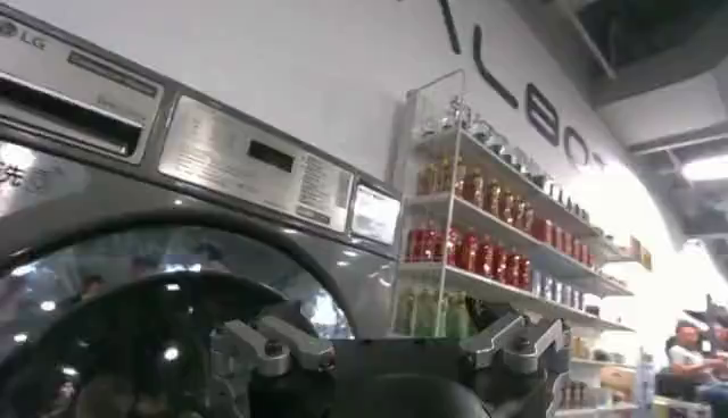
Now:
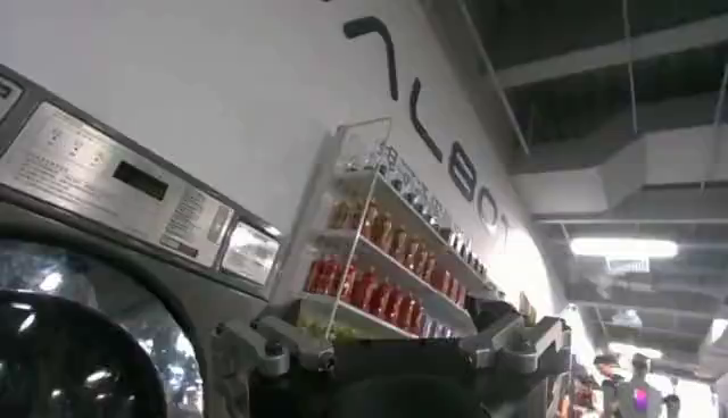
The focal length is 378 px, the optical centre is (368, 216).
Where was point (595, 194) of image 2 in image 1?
[706, 107]
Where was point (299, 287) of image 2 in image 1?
[403, 256]
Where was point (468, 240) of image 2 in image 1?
[563, 185]
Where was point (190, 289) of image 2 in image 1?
[330, 255]
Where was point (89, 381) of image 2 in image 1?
hidden
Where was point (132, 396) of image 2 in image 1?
hidden
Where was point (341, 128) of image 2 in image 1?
[411, 93]
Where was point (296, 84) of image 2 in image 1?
[359, 59]
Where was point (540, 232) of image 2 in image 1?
[642, 164]
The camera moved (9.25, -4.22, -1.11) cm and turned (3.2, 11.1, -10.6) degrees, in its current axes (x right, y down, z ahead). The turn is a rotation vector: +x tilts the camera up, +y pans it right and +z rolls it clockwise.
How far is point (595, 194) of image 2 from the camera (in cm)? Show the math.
Same point in image 1: (706, 107)
Lens distortion: small
With the camera's turn undone = (706, 107) rotated by (-3.2, -11.1, 10.6) degrees = (600, 191)
Disparity in x = 600 - 595 = 5 px, too small to triangulate
Estimated depth ~ 429.6 cm
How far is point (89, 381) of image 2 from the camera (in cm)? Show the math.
Same point in image 1: hidden, so can't triangulate
Estimated depth ~ 50.9 cm
